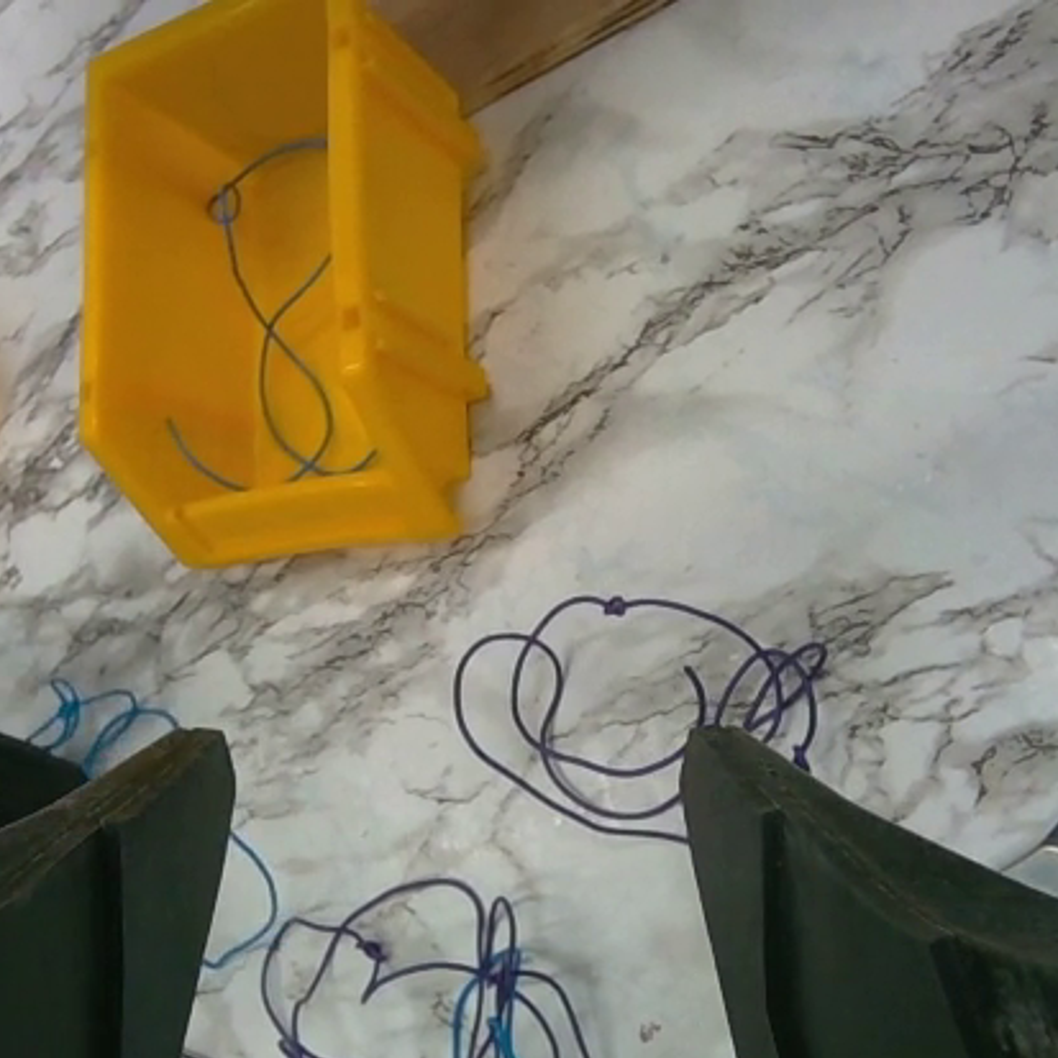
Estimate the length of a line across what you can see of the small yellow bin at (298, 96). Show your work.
Actual span ≈ 13.1 cm
Opposite edges: (85, 283), (464, 283)
Span in the image = 464 − 85 = 379 px
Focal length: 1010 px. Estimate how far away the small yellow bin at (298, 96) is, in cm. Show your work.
Distance from the camera = focal length × actual span / span in the image = 1010 × 13.1 / 379 = 34.9 cm
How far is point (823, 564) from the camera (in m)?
0.29
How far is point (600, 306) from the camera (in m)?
0.34
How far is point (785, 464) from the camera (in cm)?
30.2
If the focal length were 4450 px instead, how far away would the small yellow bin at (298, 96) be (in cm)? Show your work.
Distance from the camera = focal length × actual span / span in the image = 4450 × 13.1 / 379 = 153.8 cm
